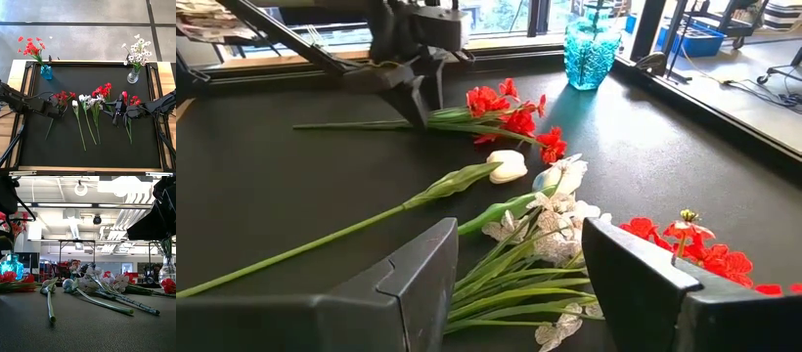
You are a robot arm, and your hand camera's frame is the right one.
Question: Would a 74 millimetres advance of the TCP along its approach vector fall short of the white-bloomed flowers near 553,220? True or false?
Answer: True

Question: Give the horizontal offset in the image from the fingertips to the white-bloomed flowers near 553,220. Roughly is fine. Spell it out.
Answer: Twenty-nine millimetres to the right

